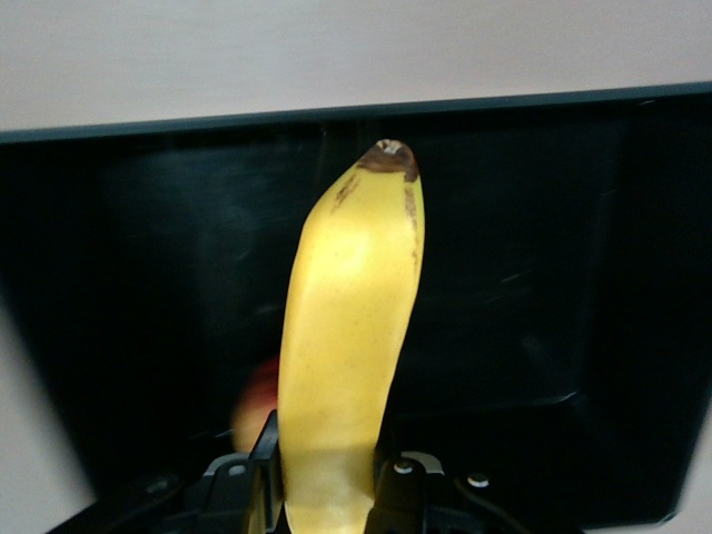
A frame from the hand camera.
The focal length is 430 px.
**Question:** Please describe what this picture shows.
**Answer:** A gripper holds a banana above a black container in which a blurry, rounded, red and pale yellow object is partly visible, with a light-coloured surface around the container.

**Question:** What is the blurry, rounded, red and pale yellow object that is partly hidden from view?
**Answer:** Apparently a fruit, possibly an apple or a peach.

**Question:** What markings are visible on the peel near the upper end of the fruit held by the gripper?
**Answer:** There are brown streaks on the peel below its dark brown tip.

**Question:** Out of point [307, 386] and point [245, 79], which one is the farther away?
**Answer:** Probably point [245, 79].

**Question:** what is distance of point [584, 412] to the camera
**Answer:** Its depth is about 31.8 cm.

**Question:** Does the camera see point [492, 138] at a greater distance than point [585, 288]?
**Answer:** No.

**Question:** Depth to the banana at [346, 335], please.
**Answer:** 11.7 cm or so.

